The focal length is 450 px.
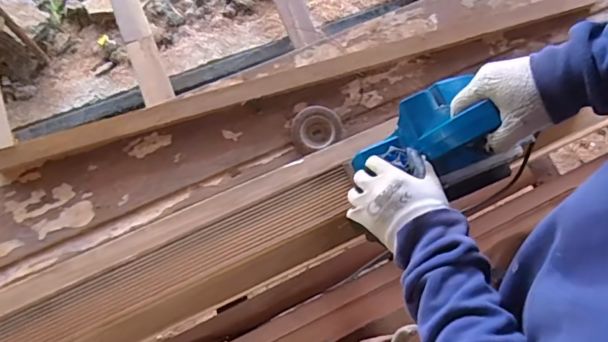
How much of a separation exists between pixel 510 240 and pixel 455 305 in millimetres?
361

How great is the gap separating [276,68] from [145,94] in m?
0.794

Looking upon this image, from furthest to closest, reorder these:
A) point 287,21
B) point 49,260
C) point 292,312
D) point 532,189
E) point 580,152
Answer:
point 580,152
point 287,21
point 532,189
point 292,312
point 49,260

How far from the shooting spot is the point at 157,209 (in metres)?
0.714

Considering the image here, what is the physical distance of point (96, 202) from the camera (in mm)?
712

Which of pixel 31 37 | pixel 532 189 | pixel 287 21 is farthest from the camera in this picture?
pixel 31 37

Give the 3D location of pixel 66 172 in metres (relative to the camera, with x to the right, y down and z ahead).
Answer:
(-0.384, 0.002, 0.724)

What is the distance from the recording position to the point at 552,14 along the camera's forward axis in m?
0.812

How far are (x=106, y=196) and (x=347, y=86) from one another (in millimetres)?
441

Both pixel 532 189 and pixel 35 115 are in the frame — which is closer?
pixel 532 189

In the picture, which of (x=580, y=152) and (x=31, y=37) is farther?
(x=31, y=37)

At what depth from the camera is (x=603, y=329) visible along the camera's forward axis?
0.827ft

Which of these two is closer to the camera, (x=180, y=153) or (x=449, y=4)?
(x=180, y=153)

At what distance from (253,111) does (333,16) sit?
201.2cm

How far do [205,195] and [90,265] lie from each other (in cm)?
19.3

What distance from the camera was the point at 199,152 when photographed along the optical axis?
0.750m

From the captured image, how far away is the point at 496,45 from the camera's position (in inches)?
32.10

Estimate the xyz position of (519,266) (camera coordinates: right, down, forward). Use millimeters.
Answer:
(194, 86, 403)

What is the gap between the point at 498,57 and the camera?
2.687 feet

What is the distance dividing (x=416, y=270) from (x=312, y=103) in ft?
1.357

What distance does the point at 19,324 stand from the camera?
56.8cm

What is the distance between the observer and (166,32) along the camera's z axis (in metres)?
2.609

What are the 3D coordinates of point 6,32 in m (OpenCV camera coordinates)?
(-1.574, -0.736, 2.358)
